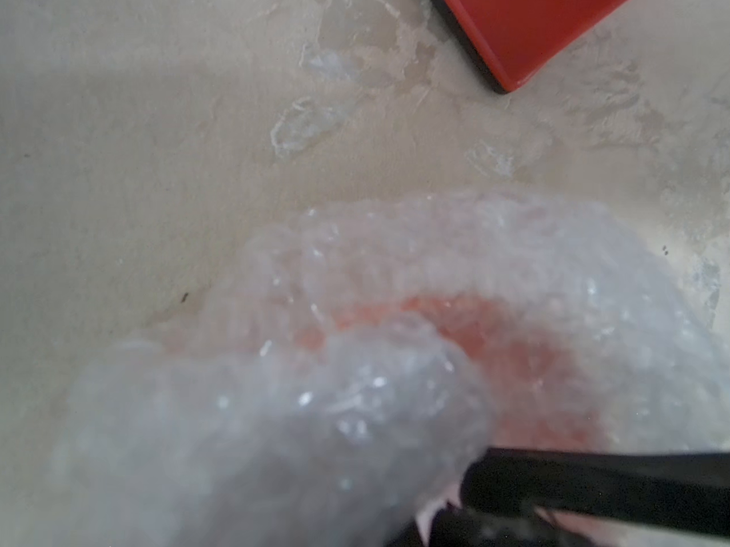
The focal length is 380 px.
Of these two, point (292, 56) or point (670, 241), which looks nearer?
point (292, 56)

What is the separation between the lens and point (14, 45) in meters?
0.095

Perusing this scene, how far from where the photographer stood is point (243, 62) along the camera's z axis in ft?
0.369

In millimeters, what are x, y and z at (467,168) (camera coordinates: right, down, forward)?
(40, -38, 144)

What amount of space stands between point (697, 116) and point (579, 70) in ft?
0.302

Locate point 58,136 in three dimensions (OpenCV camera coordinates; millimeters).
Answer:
(-78, -33, 100)

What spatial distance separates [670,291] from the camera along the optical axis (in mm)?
195

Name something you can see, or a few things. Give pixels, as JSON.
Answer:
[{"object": "orange bowl", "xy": [521, 348]}, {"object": "wrap", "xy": [267, 442]}]

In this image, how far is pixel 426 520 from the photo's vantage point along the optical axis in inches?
3.15

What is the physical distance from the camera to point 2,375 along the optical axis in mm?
103

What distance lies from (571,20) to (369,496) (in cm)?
14.7

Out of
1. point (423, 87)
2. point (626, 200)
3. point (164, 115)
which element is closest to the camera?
point (164, 115)

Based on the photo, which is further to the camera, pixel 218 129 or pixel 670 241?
pixel 670 241

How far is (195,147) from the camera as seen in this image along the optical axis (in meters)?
0.111

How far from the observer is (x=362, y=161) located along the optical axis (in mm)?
129

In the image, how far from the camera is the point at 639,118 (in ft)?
0.579

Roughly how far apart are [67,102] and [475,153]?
0.128 m

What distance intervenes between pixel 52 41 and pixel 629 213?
0.228 m
